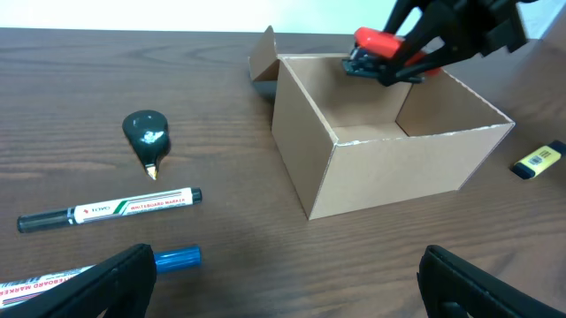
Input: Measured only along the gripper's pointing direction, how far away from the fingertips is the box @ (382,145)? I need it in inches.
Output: 5.5 in
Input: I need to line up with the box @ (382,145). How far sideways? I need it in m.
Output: 0.078 m right
